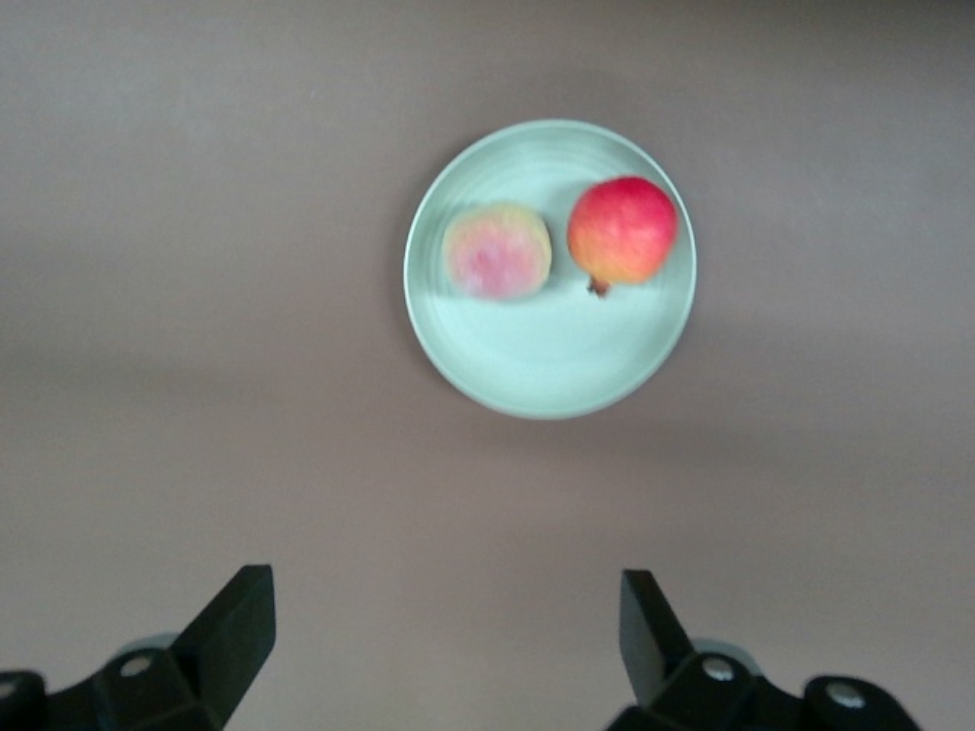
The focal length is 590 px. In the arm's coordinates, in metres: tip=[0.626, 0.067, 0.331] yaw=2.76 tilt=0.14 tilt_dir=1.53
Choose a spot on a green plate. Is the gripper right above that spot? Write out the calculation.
Green plate: at (556, 354)
Spot straight below the gripper: (454, 342)
Gap right in the image: about 0.085 m
Gap up in the image: about -0.012 m
Image right, in the arm's axes = (cos(yaw), sin(yaw)) = (cos(2.76), sin(2.76)) = (-0.928, 0.372)
Image up, in the arm's axes = (-sin(yaw), cos(yaw)) = (-0.372, -0.928)
Move = gap right * image right + gap up * image up = 0.085 * (-0.928, 0.372) + (-0.012) * (-0.372, -0.928) = (-0.074, 0.043) m
Goal = tip + move = (0.626, 0.067) + (-0.074, 0.043) = (0.552, 0.110) m
Distance to move = sqrt((-0.074)^2 + 0.043^2) = 0.086 m
Lined up (within 0.02 m)? 0.086 >= 0.02, so no
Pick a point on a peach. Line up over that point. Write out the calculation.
Peach: at (495, 244)
Spot straight below the gripper: (454, 342)
Gap right in the image: about 0.030 m
Gap up in the image: about 0.081 m
Image right, in the arm's axes = (cos(yaw), sin(yaw)) = (cos(2.76), sin(2.76)) = (-0.928, 0.372)
Image up, in the arm's axes = (-sin(yaw), cos(yaw)) = (-0.372, -0.928)
Move = gap right * image right + gap up * image up = 0.030 * (-0.928, 0.372) + 0.081 * (-0.372, -0.928) = (-0.058, -0.064) m
Goal = tip + move = (0.626, 0.067) + (-0.058, -0.064) = (0.568, 0.003) m
Distance to move = sqrt((-0.058)^2 + (-0.064)^2) = 0.086 m
Lined up before the move (within 0.02 m)? 0.086 >= 0.02, so no
